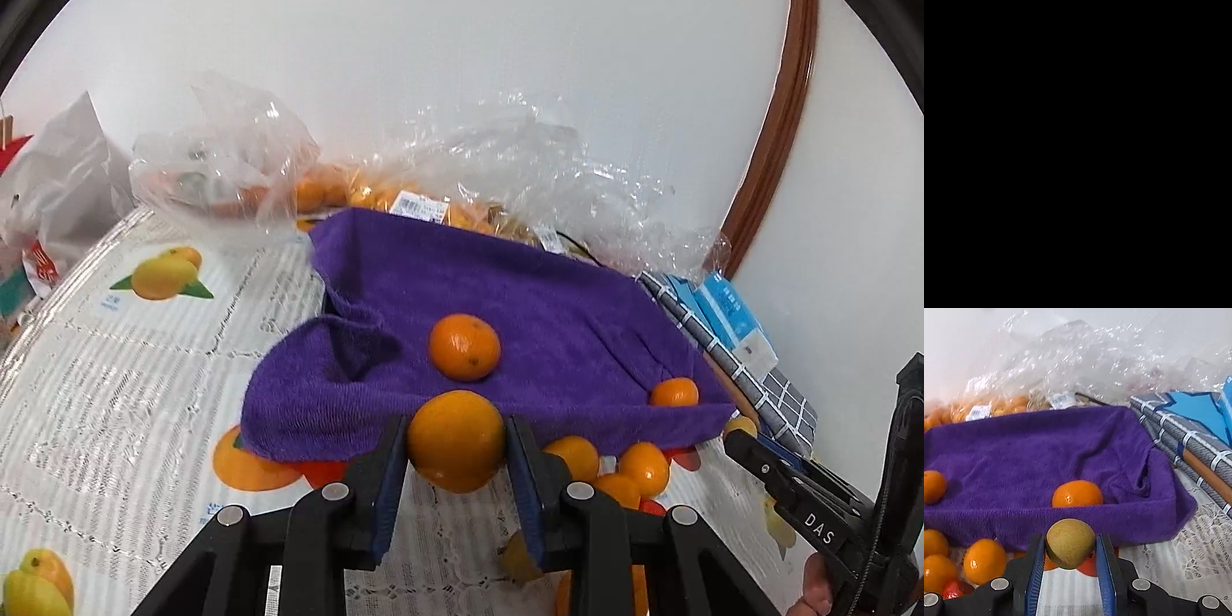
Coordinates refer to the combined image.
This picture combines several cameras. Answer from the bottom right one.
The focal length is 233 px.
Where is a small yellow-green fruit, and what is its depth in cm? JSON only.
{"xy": [1071, 542], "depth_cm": 11.2}
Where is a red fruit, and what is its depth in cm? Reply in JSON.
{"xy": [956, 588], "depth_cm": 13.2}
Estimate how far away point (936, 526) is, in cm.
17.4
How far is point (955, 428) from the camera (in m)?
0.337
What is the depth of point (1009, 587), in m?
0.076
